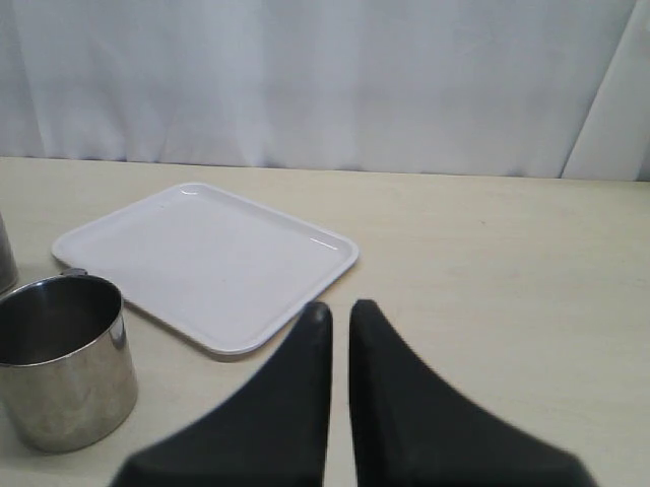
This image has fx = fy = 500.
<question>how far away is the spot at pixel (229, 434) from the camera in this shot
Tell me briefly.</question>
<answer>Looks like 6.2 cm.</answer>
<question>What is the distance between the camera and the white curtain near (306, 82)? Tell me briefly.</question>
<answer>64.4 cm.</answer>
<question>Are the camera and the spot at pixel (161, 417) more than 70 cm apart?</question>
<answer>No</answer>
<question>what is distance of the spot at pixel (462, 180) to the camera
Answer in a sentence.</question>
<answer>It's about 69.4 cm away.</answer>
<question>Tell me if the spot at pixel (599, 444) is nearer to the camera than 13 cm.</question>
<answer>No</answer>
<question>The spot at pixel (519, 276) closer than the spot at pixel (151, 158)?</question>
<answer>Yes</answer>
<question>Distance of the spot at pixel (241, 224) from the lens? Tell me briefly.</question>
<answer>Maybe 56.3 cm.</answer>
